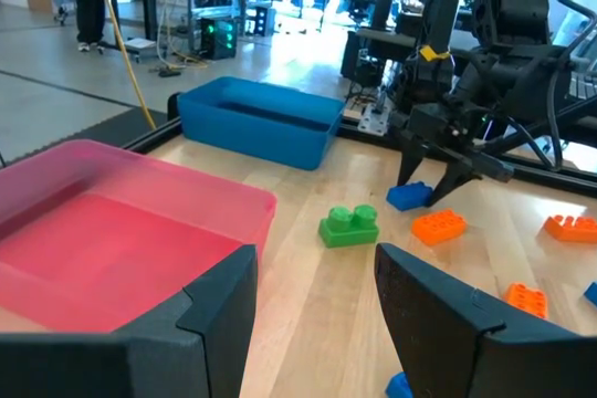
Q1. How far in front of the end effector tip, along its axis, is the blue block @ (408,198)?
Options: 0.10 metres | 0.19 metres | 0.37 metres | 0.71 metres
A1. 0.37 metres

Q2. How far must the jaws travel forward to reach the level of the orange block @ (440,226)?
Options: 0.13 metres | 0.31 metres | 0.08 metres | 0.20 metres
A2. 0.31 metres

Q3. How far across, left or right, is the blue block @ (408,198) from the jaws?
Options: 0.16 metres to the right | 0.16 metres to the left
A3. 0.16 metres to the right

Q4. How far is the orange block @ (440,226) displaced sideways from the gripper fingers?
Options: 0.19 metres to the left | 0.19 metres to the right
A4. 0.19 metres to the right

